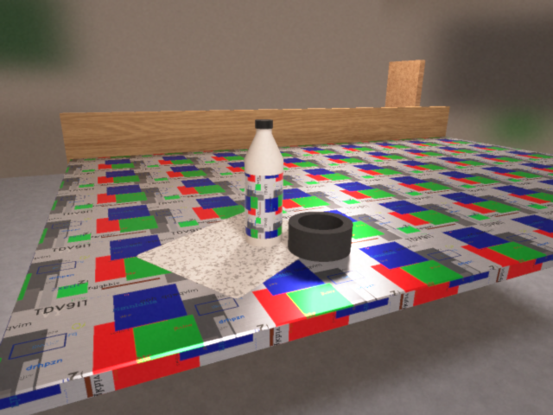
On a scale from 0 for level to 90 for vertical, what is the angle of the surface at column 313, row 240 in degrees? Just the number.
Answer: 90
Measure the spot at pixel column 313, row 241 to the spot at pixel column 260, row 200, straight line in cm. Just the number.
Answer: 11.2
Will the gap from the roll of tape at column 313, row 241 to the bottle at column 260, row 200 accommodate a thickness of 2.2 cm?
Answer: no
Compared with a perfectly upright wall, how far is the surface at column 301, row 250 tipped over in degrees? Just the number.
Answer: 0
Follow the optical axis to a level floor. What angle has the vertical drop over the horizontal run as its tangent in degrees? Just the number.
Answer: 18
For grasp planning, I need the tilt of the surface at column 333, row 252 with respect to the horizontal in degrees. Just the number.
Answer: 90
